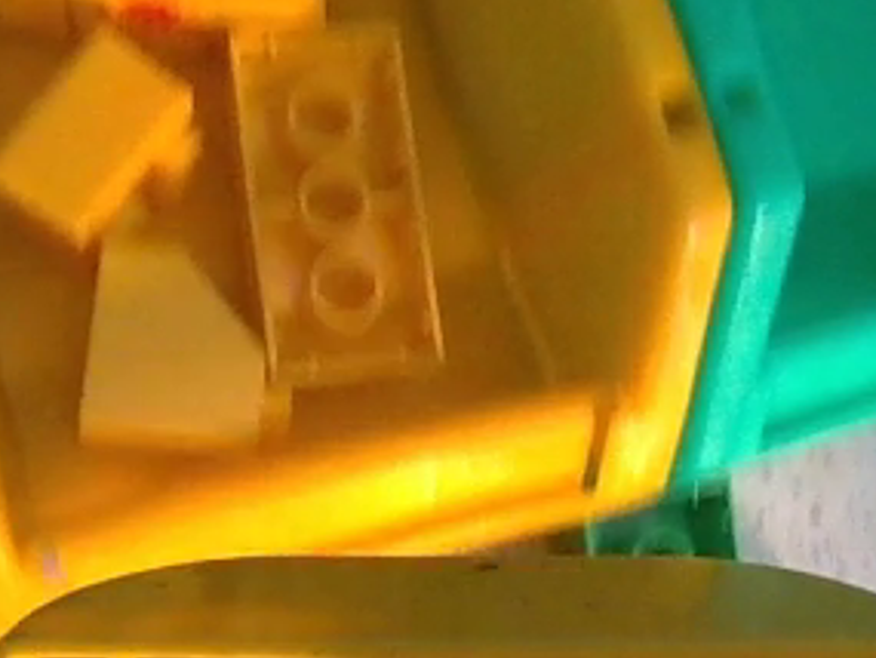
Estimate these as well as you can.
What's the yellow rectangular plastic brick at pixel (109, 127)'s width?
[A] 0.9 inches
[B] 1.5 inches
A
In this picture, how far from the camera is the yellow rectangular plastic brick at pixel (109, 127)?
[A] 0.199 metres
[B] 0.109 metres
A
